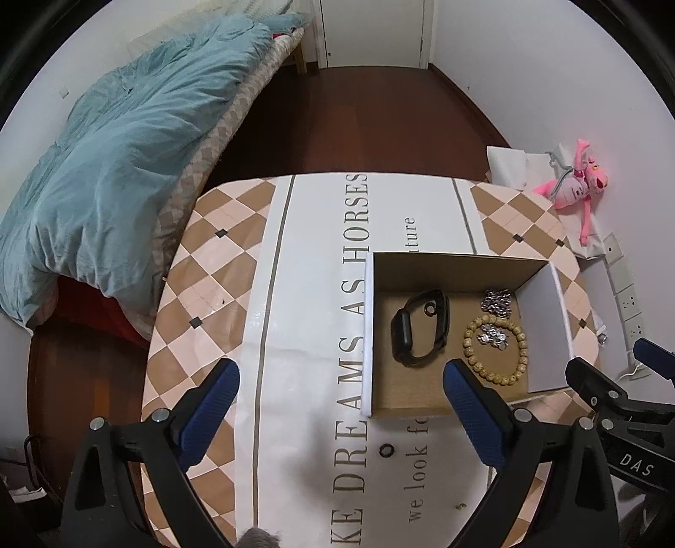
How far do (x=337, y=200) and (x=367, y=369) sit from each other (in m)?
0.22

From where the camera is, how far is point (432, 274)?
21.9 cm

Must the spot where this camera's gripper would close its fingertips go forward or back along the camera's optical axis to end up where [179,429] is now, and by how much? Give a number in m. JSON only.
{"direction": "back", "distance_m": 0.070}

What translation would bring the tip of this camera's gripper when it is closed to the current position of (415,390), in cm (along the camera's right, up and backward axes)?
(7.0, -5.9, -8.4)

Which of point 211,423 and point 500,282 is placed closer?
point 211,423

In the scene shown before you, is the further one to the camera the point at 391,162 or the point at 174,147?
the point at 391,162

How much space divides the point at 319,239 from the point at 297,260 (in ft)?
0.12

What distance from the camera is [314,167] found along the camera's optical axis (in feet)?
3.28

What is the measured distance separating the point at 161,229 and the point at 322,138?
38.83 inches

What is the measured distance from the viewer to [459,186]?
1.041ft

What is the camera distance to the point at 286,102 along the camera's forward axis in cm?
131.1

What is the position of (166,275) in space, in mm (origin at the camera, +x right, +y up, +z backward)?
(-277, 18, -348)

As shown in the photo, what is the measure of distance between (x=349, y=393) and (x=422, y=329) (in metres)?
0.09

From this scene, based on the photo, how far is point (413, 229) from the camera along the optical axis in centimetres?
28.8

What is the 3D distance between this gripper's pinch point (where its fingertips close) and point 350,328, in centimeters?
11.5

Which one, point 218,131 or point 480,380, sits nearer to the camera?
point 480,380

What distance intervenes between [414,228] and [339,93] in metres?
1.55

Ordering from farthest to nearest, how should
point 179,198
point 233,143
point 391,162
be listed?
point 233,143, point 391,162, point 179,198

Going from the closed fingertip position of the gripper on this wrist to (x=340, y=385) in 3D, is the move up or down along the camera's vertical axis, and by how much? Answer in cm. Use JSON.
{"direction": "down", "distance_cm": 5.5}

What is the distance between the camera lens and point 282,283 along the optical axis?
0.27 m

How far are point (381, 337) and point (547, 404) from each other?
0.21 m

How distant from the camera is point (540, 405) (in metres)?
0.19

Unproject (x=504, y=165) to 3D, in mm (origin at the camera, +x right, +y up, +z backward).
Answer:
(566, 416, -683)

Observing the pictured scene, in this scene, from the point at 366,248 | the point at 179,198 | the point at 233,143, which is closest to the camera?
the point at 366,248

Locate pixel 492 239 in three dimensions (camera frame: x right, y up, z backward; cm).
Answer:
(18.9, 5.9, -27.8)

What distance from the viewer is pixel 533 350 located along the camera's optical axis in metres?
0.20

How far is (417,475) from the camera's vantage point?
0.18 m
